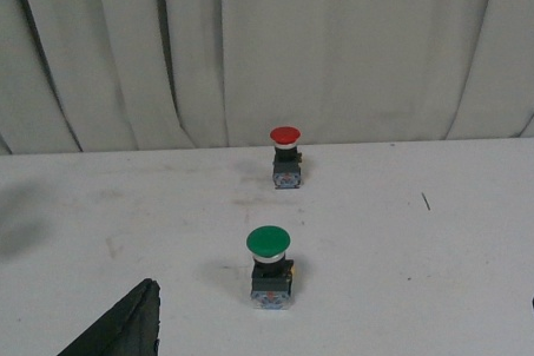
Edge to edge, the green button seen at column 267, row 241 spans 4cm.
